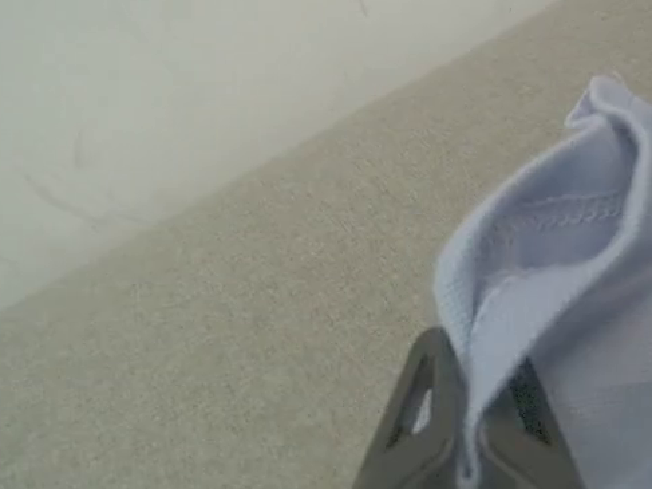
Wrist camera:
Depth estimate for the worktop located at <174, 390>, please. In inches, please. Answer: around 12.2 inches
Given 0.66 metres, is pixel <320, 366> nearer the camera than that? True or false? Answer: true
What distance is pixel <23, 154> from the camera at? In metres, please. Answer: around 0.488 metres
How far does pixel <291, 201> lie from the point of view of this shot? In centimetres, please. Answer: around 37.2 centimetres
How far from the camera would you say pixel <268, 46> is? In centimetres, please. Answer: around 48.0 centimetres
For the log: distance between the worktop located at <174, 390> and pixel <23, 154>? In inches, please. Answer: around 9.9 inches
